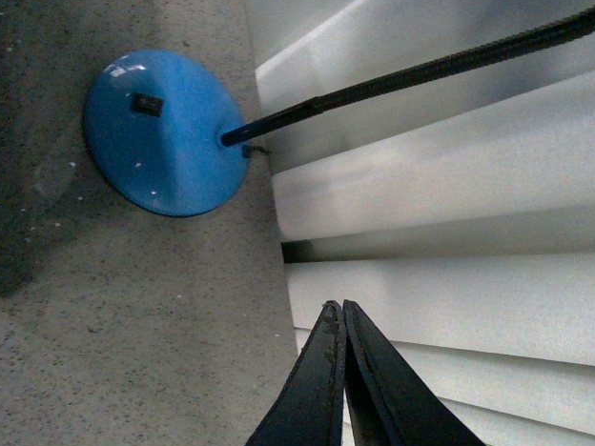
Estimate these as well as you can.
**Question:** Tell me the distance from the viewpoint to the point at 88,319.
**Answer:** 263 mm, roughly.

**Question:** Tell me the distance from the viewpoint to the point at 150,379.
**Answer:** 286 mm, roughly.

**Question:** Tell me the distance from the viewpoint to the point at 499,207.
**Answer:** 235 mm, roughly.

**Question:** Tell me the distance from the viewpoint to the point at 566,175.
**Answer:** 201 mm, roughly.

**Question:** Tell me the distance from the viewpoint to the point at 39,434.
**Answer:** 237 mm, roughly.

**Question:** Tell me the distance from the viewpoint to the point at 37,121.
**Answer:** 257 mm, roughly.

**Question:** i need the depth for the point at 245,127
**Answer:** Estimated at 297 mm.

